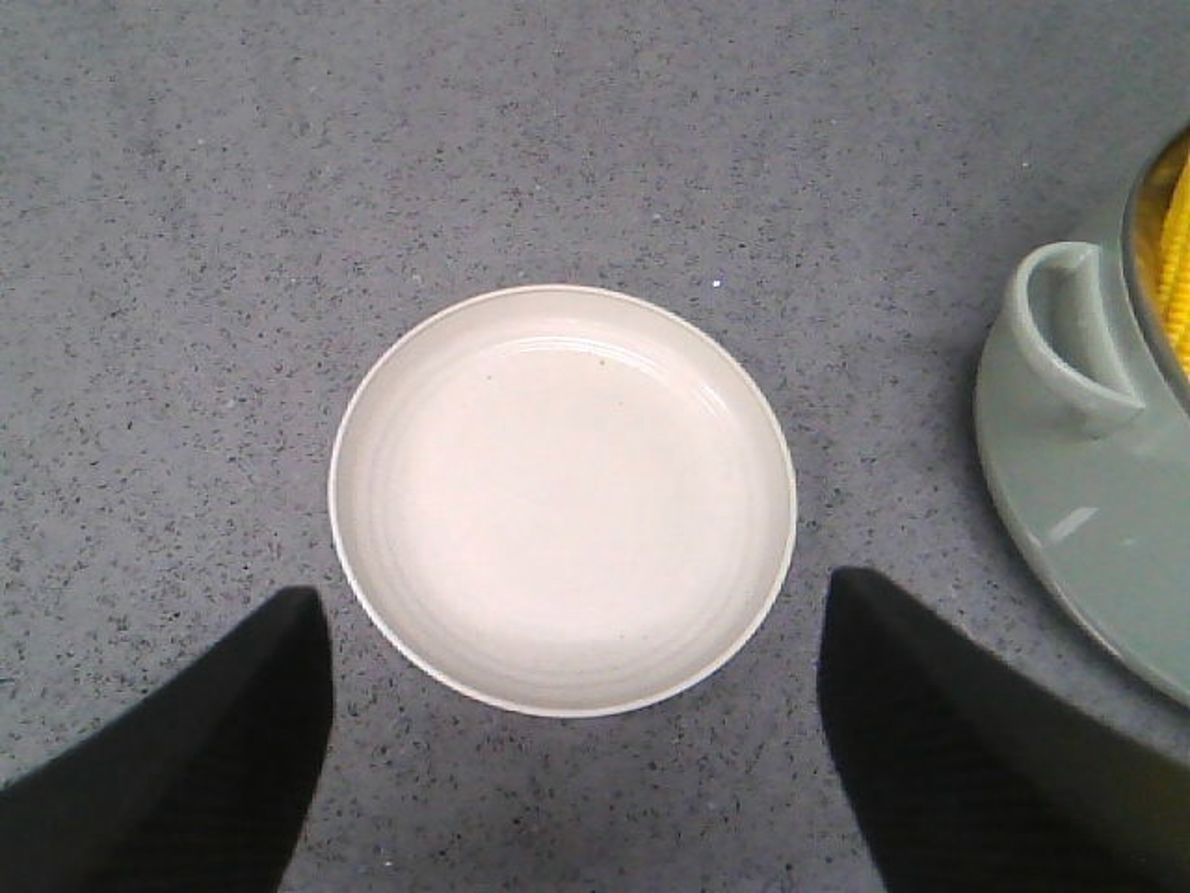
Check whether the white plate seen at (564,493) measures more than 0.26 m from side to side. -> No.
